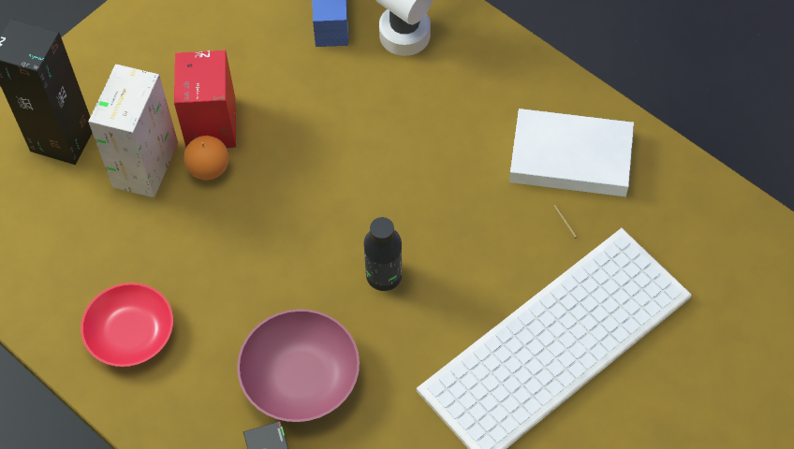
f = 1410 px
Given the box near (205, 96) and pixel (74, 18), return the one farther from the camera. Pixel (74, 18).
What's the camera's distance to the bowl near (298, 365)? About 1.80 meters.
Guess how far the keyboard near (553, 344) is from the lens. About 1.79 meters.
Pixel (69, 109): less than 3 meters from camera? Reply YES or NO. YES.
